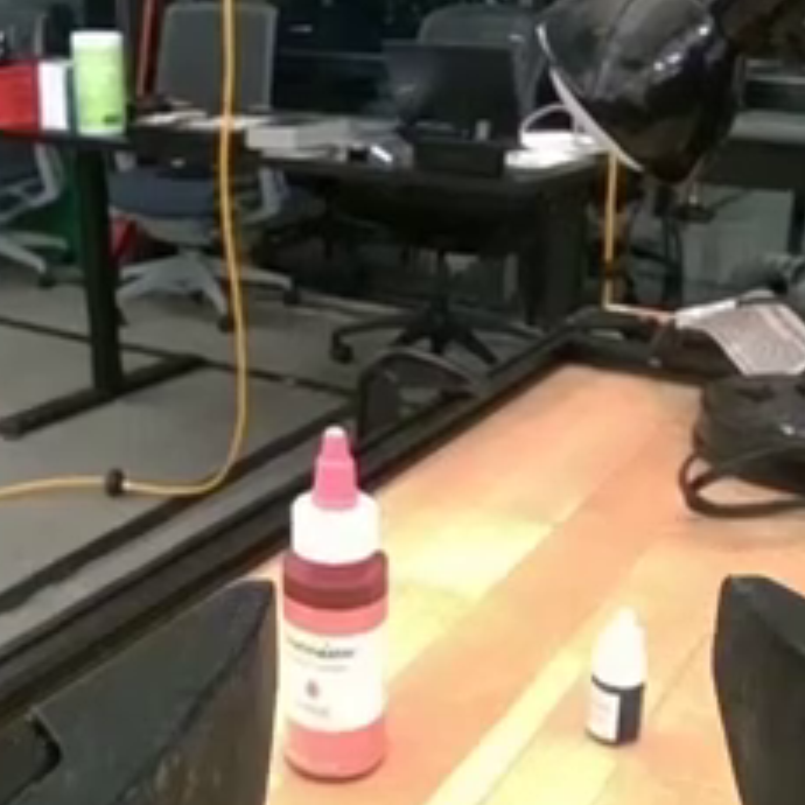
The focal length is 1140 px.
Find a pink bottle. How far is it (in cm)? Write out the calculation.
Position in the image: (337, 565)
Edge pixels: (334, 428), (334, 778)
Size in pixels = 778 - 428 = 350 px
Actual size ≈ 11.8 cm
Distance = focal length · actual size / size in pixels = 1140 · 11.8 / 350 = 38.4 cm
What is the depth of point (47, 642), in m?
0.432
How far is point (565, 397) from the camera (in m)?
0.758
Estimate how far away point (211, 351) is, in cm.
359.1
